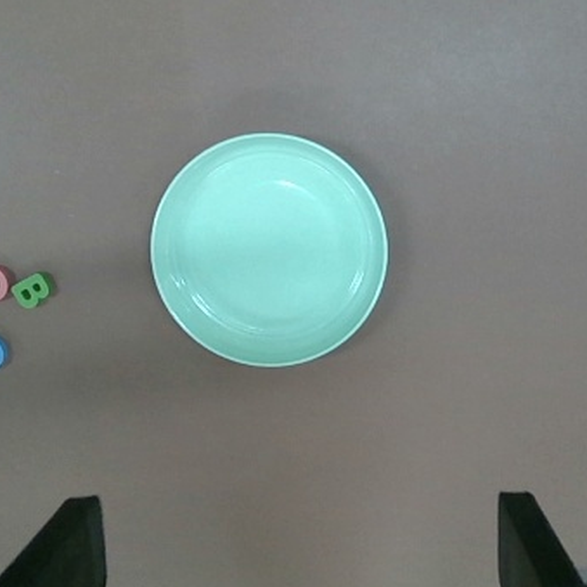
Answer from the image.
Input: Could you tell me how far to the left or right the mint plate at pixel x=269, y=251 is from the fingers in cm?
Output: About 5.1 centimetres to the left.
Input: Is the mint plate higher or lower than the gripper's aim point in the wrist camera, and by what distance in cm?
Output: 2.0 centimetres up in the tool frame.
Input: How far in the gripper's pointing direction does the mint plate lie beyond the fingertips in cm?
Output: Looks like 42.5 centimetres.
